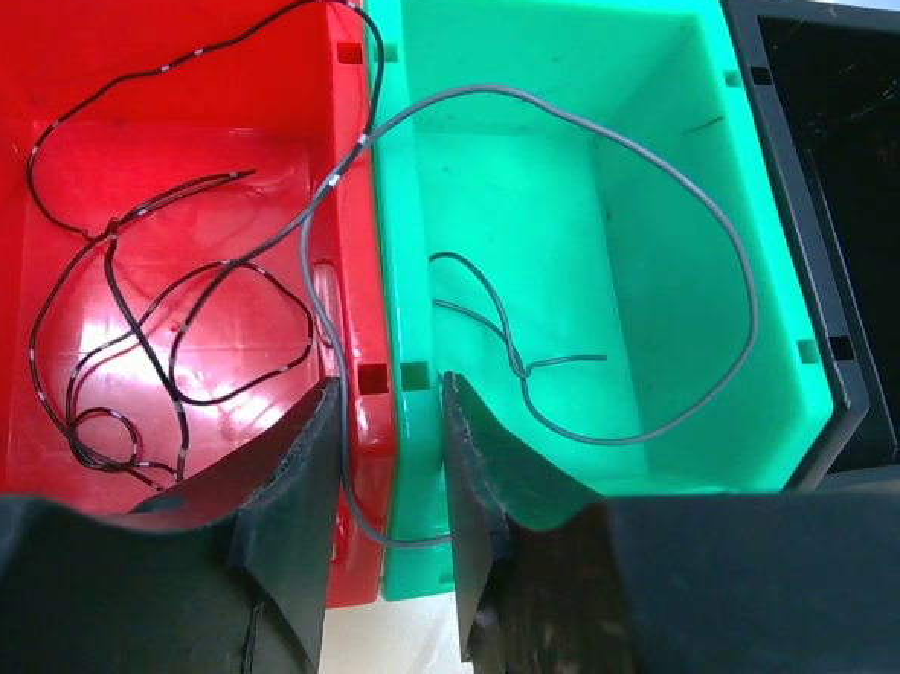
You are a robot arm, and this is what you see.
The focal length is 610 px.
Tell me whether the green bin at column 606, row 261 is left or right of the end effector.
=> right
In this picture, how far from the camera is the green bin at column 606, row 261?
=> approximately 25 cm
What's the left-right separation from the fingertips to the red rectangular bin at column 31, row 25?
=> left 11 cm
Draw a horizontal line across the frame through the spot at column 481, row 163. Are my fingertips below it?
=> yes
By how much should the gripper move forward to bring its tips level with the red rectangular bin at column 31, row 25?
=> approximately 10 cm
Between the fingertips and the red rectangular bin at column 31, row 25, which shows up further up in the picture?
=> the red rectangular bin at column 31, row 25
